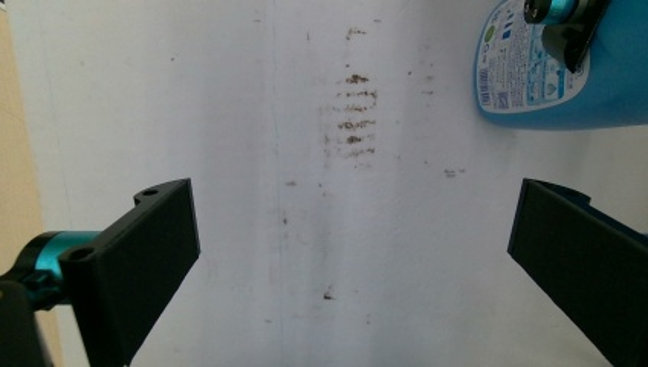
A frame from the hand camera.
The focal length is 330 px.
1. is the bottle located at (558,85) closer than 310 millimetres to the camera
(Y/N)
Y
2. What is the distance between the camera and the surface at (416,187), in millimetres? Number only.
265
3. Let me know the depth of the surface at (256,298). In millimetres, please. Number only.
287
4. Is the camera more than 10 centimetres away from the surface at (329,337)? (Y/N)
Y
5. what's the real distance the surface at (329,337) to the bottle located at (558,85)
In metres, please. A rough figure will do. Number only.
0.25
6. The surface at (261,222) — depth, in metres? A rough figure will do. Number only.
0.27
